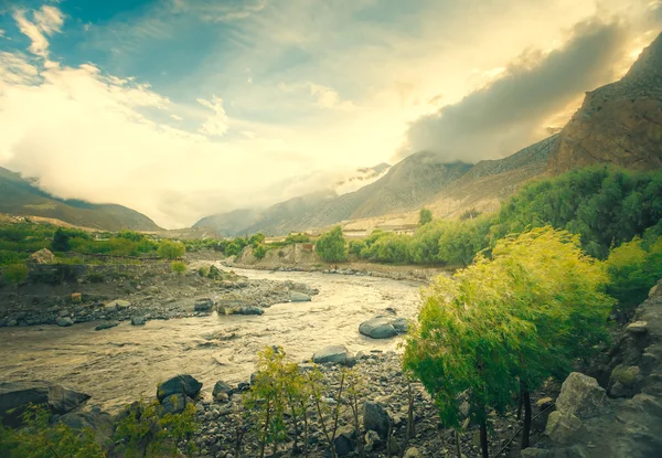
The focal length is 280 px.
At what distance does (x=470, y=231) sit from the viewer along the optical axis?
79500 mm

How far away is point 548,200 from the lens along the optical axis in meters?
57.9

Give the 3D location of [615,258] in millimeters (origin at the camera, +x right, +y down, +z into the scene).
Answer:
(25136, 2636, 25188)

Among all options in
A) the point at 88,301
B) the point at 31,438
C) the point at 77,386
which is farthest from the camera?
the point at 88,301

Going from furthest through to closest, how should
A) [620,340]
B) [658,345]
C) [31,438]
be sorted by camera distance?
[620,340], [658,345], [31,438]

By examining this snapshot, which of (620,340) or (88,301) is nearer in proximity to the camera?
(620,340)

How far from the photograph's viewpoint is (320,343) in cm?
2927

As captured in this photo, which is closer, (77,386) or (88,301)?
(77,386)

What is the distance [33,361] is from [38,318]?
1703cm

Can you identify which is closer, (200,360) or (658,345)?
(658,345)

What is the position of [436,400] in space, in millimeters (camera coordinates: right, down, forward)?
(3808, 6181, 10289)

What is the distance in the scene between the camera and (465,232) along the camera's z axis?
79.9m

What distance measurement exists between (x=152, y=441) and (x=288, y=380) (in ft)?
14.8

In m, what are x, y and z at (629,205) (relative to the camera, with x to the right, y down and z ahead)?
(47.11, -3.66, 44.94)

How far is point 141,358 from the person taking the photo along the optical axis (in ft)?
81.9

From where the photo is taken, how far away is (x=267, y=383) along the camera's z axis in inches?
408

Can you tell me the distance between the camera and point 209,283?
63.0m

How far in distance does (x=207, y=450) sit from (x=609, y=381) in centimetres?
1818

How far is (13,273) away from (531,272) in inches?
2353

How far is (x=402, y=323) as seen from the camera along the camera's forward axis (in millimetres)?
33875

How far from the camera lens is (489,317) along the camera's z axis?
10859 millimetres

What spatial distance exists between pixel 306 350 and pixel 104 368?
16355 millimetres

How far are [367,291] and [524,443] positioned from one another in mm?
50863
